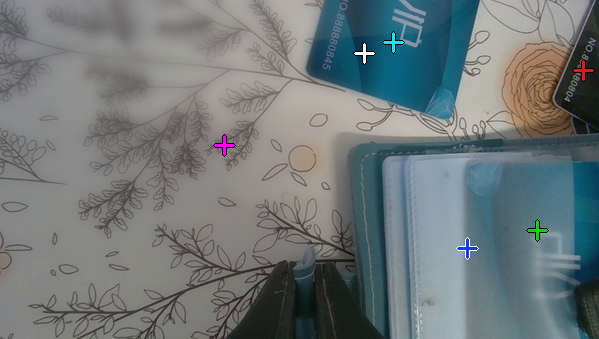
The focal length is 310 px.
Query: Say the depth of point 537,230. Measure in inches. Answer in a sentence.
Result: The range from the camera to point 537,230 is 3.9 in.
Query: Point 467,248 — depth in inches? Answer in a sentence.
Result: The distance from the camera to point 467,248 is 3.8 in.
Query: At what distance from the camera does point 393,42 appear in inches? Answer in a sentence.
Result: From the viewpoint of this photo, point 393,42 is 4.1 in away.
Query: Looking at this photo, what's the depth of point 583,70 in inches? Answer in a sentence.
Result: The depth of point 583,70 is 4.4 in.
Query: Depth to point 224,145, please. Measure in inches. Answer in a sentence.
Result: In this image, the depth of point 224,145 is roughly 3.8 in.
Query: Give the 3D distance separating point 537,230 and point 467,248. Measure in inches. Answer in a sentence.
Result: A string stretched from point 537,230 to point 467,248 would measure 1.0 in.
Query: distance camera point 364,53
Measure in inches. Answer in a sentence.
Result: Seen from the camera, point 364,53 lies at a depth of 4.1 in.
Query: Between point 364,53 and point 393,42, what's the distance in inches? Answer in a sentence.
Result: The actual distance between point 364,53 and point 393,42 is close to 0.4 in.
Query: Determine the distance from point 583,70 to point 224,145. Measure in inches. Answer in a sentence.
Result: The vector from point 583,70 to point 224,145 has a length of 5.3 in.
